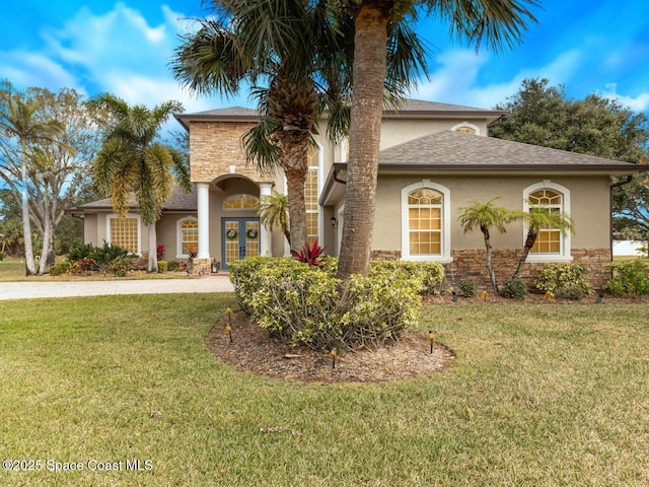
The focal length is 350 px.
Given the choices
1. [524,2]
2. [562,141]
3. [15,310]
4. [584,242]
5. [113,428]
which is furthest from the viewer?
[562,141]

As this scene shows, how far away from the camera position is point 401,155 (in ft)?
34.4

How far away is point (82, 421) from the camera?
3168 millimetres

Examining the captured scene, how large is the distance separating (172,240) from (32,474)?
1855 centimetres

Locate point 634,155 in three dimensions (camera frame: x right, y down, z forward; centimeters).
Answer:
(2033, -576, 2292)

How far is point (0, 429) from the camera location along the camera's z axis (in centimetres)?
303

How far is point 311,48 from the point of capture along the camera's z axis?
261 inches

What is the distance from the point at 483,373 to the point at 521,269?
7098 mm

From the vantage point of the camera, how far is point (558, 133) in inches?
902

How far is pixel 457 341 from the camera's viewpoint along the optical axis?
5.68m

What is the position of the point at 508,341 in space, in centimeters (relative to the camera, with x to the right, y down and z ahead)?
(300, 159, 569)

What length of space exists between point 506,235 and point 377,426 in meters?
9.18

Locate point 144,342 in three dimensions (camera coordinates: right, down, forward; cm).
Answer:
(-299, 164, 580)

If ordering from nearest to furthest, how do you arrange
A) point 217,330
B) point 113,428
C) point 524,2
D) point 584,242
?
point 113,428
point 524,2
point 217,330
point 584,242

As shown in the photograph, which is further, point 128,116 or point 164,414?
point 128,116

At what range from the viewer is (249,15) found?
5750mm

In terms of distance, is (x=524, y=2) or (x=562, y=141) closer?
(x=524, y=2)

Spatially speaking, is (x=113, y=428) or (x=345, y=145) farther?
(x=345, y=145)

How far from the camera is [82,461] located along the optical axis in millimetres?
2619

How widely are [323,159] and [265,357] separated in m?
14.1

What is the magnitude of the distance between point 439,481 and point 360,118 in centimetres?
429

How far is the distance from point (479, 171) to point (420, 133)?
8570mm

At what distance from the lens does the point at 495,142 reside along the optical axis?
1201 centimetres
